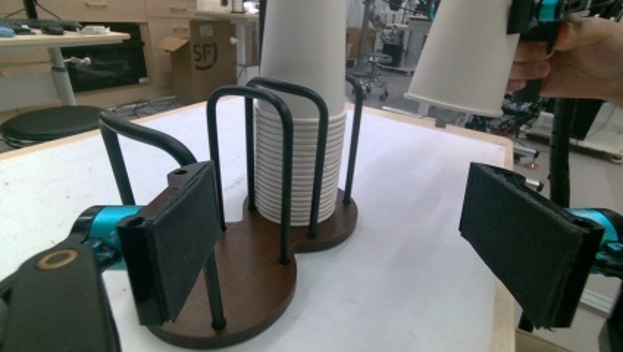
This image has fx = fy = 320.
Depth of the spot at column 466, row 302 from the viewer? -> around 22.7 cm
distance camera the spot at column 404, row 241 -> around 28.5 cm
is the spot at column 91, row 191 more distant from the lens than the spot at column 199, row 57
Write 1 for yes and 0 for no. -> 0
Not the pixel distance, the real one: how far is the spot at column 466, row 302 from the spot at column 288, row 235? -> around 13.6 cm
From the camera, how far is the spot at column 143, row 200? -> around 31.3 cm
How far away does the spot at column 34, row 62 sit from the point where this was shot? -> around 197.4 cm
how far away is the spot at column 288, row 235 from the camera in this shot -> around 22.2 cm
